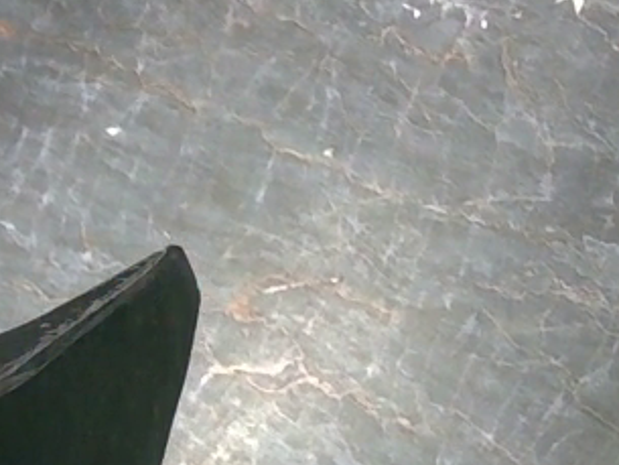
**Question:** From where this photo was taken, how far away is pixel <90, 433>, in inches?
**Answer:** roughly 4.5in

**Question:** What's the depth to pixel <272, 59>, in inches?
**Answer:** roughly 16.1in

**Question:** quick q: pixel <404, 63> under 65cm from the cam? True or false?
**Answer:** true

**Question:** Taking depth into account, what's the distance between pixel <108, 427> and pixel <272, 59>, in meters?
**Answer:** roughly 0.308m

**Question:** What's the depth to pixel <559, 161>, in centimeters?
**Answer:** roughly 36.0cm

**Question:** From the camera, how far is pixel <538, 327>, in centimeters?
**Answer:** roughly 35.3cm

